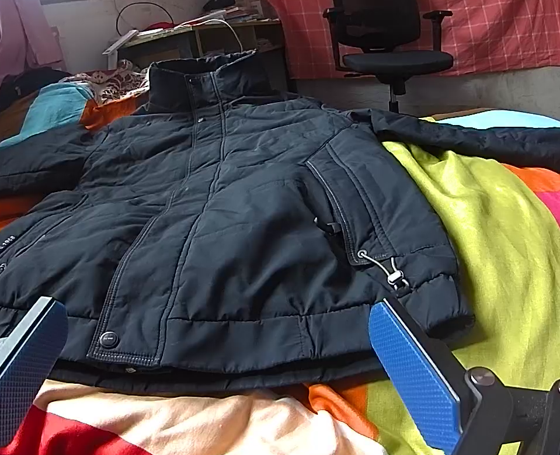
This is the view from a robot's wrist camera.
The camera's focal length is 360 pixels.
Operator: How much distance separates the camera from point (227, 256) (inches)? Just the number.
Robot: 10.9
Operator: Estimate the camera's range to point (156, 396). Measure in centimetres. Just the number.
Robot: 22.1
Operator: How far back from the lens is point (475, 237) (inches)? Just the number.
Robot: 10.8
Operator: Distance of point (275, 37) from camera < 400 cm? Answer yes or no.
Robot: yes
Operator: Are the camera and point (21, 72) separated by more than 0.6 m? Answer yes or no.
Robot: yes
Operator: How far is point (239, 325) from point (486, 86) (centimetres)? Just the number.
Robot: 207.0
